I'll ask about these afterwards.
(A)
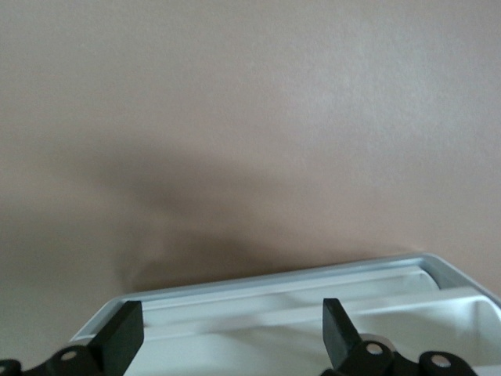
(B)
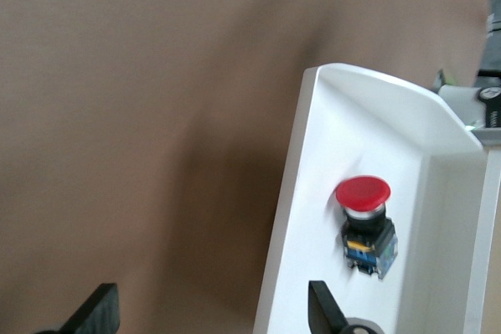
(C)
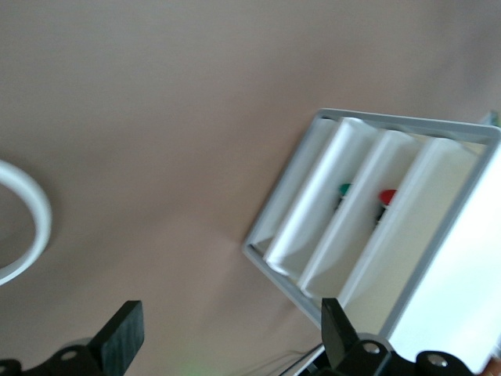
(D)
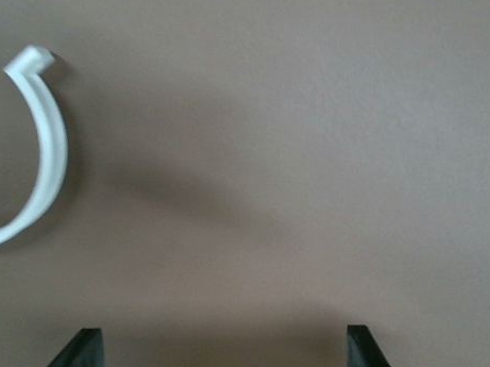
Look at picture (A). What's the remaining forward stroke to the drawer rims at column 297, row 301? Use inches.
Estimated 2.7 inches.
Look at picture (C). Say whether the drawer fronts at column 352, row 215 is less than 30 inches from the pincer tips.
yes
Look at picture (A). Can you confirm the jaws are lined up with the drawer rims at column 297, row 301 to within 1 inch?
no
